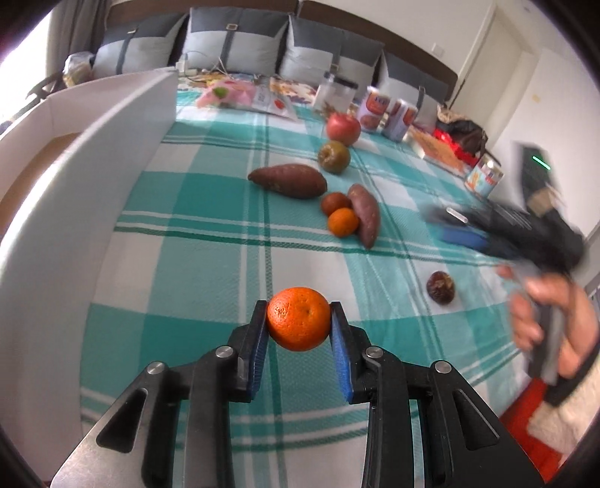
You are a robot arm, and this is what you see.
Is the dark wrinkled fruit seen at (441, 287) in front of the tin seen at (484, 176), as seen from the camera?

yes

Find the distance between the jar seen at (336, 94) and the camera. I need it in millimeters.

425mm

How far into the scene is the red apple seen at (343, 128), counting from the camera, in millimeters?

372mm

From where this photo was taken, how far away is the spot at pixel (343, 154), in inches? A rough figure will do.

12in

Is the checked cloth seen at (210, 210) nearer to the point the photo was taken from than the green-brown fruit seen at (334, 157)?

yes

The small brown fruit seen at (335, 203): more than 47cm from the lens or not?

no

